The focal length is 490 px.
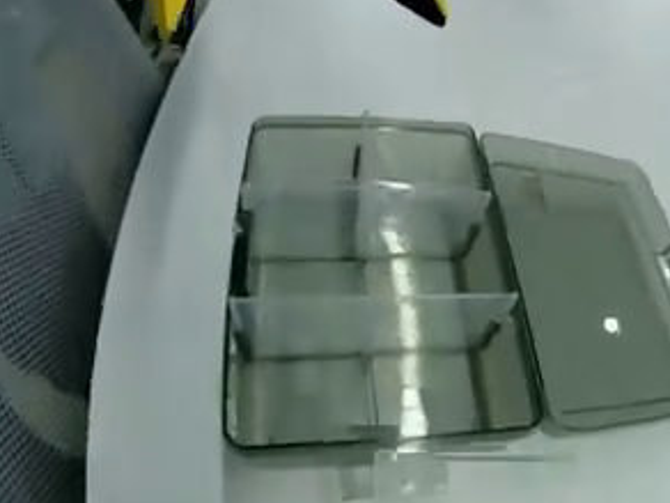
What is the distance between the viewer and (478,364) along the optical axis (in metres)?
0.211

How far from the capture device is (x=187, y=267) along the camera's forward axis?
246 mm

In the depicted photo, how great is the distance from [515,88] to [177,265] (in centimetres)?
27.6

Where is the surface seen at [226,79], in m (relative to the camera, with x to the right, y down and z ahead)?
(-0.086, -0.126, 0.339)

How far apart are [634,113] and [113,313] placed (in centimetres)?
41.2

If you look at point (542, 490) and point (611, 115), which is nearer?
point (542, 490)

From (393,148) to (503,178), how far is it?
0.061 metres

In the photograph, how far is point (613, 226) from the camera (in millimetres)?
240

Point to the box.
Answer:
(391, 283)

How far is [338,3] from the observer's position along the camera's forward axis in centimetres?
41.5

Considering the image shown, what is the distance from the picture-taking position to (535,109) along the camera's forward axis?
336 millimetres

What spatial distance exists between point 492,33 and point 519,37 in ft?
0.089

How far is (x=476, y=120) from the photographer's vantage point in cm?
32.1

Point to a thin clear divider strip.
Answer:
(423, 455)

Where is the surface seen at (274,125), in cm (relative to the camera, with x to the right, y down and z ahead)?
(-3.3, -6.3, 23.9)

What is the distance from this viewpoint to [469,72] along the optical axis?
14.02 inches

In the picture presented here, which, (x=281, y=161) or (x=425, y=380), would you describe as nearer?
(x=425, y=380)

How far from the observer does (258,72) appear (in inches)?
13.53

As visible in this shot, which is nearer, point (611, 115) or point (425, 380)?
point (425, 380)
